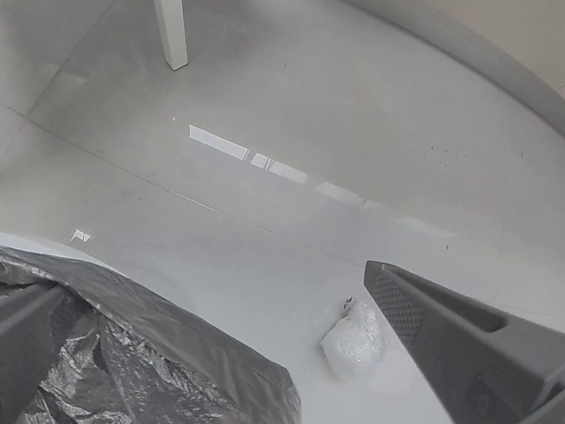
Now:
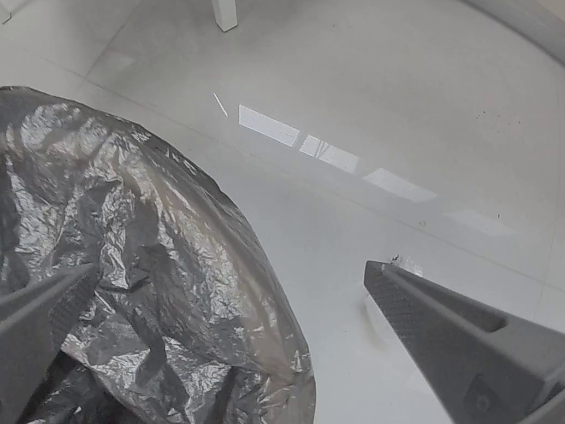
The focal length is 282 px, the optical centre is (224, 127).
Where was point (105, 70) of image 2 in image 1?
[48, 109]
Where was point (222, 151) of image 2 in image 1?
[173, 200]
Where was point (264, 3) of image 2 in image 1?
[215, 38]
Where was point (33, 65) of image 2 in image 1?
out of view
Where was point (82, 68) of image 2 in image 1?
[24, 106]
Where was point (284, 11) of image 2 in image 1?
[236, 48]
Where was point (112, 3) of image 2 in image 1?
[56, 32]
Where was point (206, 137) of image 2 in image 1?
[156, 186]
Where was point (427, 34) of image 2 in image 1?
[377, 71]
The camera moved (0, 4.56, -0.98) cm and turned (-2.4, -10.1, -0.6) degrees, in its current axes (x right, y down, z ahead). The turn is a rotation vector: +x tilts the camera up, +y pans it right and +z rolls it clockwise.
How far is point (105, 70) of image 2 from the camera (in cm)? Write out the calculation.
In image 1: (48, 109)
Lens distortion: too large to triangulate
Estimated depth ≈ 42.4 cm
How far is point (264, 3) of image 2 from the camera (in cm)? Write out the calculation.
In image 1: (215, 38)
Lens distortion: too large to triangulate
Estimated depth ≈ 44.6 cm
